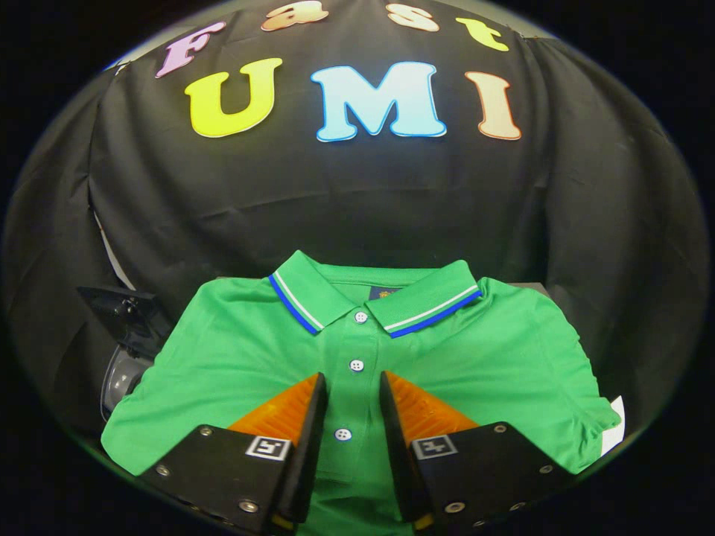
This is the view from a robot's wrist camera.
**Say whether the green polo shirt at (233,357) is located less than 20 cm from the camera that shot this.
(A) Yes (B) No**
(A) Yes

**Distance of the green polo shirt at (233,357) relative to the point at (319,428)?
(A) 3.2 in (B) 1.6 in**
(A) 3.2 in

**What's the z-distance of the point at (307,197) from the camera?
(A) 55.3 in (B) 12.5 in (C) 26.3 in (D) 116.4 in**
(C) 26.3 in

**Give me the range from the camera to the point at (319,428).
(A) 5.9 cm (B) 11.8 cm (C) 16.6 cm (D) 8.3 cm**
(D) 8.3 cm

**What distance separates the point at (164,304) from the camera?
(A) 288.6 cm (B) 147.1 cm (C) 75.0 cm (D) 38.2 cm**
(C) 75.0 cm

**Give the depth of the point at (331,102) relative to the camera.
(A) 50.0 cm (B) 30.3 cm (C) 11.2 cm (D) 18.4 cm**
(A) 50.0 cm

